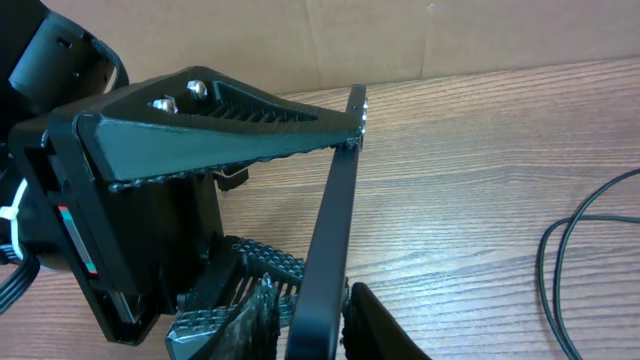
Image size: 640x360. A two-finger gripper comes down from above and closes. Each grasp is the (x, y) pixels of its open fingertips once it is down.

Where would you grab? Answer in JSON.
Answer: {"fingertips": [[575, 182], [619, 208]]}

